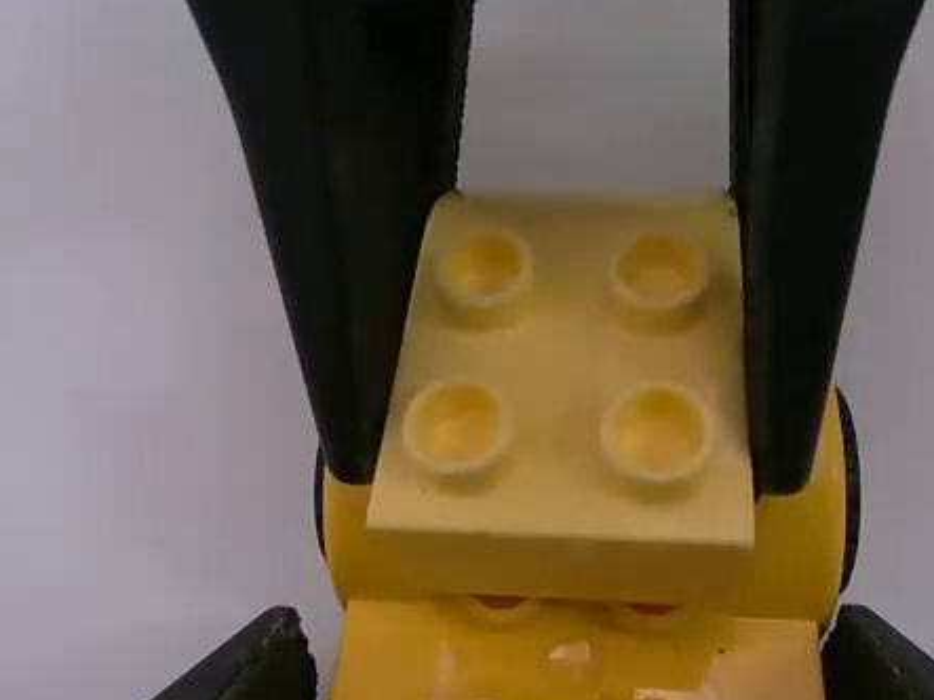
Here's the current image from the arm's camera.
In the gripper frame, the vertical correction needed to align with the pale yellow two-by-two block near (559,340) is 0.039 meters up.
